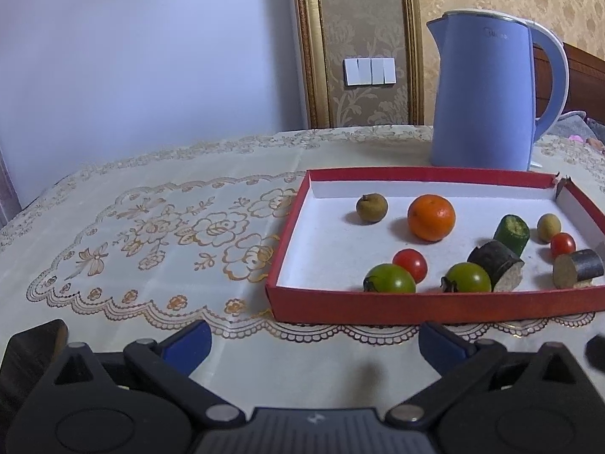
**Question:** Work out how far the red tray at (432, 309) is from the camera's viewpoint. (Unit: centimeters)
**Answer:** about 18.2 cm

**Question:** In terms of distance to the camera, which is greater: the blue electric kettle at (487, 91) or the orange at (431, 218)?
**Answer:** the blue electric kettle

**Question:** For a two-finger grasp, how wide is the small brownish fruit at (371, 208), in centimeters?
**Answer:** about 3.1 cm

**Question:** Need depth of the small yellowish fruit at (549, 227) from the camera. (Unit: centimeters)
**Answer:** about 23.9 cm

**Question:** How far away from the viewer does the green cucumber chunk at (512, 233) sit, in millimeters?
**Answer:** about 225 mm

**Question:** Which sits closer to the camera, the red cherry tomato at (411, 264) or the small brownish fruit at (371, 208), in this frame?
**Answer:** the red cherry tomato

